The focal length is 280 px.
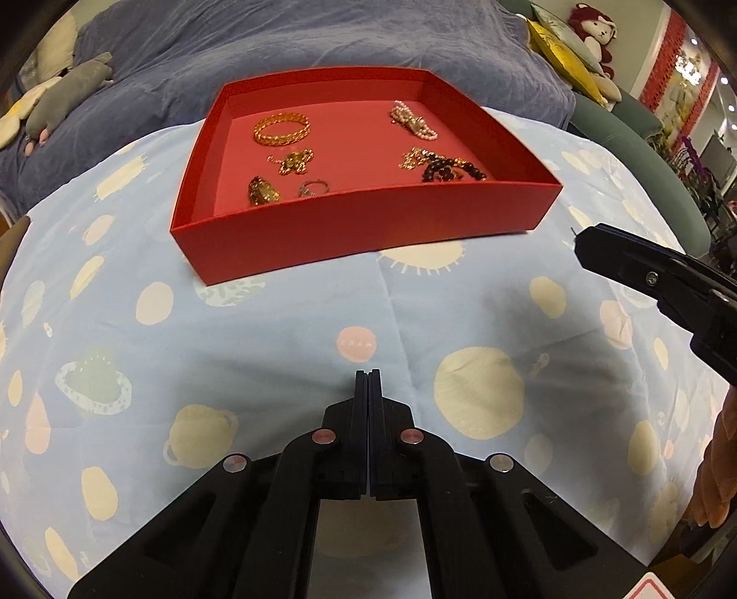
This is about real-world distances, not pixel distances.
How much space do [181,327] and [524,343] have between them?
199mm

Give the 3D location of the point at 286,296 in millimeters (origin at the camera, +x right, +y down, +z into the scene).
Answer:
(-46, -7, 151)

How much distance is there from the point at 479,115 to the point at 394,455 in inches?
10.88

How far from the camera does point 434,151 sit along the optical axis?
0.768ft

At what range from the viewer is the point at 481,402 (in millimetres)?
133

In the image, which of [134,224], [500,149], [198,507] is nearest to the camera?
[198,507]

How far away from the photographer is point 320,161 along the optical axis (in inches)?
8.33

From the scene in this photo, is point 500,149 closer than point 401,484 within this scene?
No

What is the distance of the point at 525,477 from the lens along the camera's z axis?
5.8 centimetres

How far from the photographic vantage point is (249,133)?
230 millimetres

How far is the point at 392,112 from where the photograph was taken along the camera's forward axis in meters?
0.267

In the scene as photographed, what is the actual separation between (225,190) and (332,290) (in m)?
0.126

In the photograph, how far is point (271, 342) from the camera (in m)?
0.137

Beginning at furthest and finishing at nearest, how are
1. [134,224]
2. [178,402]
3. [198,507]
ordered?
[134,224], [178,402], [198,507]

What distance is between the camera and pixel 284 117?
24.0cm

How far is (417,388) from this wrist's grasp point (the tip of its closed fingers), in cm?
2.4

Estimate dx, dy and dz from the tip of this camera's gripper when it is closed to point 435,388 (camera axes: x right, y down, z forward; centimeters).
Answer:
(3.3, 0.4, 0.5)

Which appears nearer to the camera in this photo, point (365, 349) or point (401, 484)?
point (401, 484)

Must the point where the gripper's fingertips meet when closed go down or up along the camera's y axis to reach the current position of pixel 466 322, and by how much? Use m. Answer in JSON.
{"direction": "up", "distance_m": 0.028}

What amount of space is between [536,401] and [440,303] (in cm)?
8.1

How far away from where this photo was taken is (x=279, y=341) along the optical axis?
13.8cm

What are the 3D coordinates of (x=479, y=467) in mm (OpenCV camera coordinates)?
(31, 45, 69)

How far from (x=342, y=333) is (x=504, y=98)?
3.222ft

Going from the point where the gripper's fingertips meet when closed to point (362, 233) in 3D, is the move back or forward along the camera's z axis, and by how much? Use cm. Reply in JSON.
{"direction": "forward", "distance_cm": 2.1}

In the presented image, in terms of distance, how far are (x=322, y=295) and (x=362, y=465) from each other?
0.099 meters

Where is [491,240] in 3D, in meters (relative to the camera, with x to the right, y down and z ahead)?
(0.087, -0.050, 0.189)

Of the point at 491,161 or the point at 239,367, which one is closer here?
the point at 239,367
